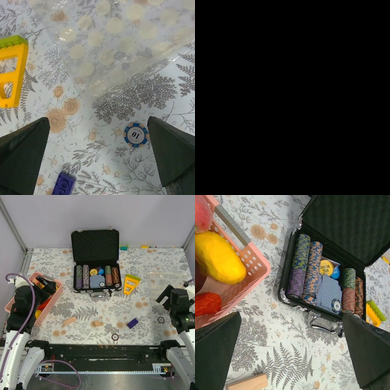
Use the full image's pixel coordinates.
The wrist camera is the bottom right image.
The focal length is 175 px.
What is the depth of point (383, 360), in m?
0.08
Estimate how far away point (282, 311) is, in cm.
41.7
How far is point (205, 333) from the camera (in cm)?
9.5
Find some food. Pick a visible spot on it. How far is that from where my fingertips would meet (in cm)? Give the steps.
Where the fingertips would meet: pixel (290, 316), depth ≈ 14.9 cm
Food: pixel (216, 256), depth ≈ 30.3 cm
Ahead = object depth - fingertip depth = 30.3 - 14.9 = 15.4 cm
Right of the fingertips ≈ -13.2 cm
Down from the fingertips ≈ -8.5 cm
Distance = sqrt(ahead^2 + right^2 + down^2) = sqrt(15.4^2 + (-13.2)^2 + (-8.5)^2) = 22.0 cm
